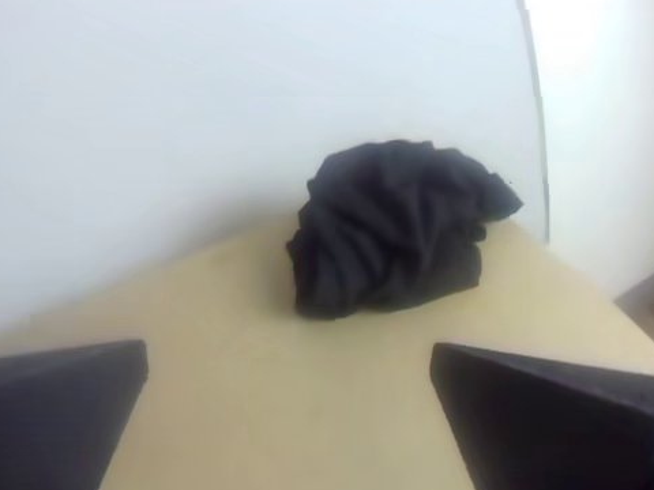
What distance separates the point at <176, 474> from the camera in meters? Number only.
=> 0.337
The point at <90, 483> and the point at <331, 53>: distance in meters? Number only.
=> 0.668
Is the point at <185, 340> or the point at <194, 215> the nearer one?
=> point at <185, 340>
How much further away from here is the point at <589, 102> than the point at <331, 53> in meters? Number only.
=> 0.168
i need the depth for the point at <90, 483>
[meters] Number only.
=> 0.076
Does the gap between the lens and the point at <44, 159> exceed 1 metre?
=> no
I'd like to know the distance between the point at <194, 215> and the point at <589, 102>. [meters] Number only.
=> 0.796
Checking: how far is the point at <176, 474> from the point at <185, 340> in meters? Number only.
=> 0.165
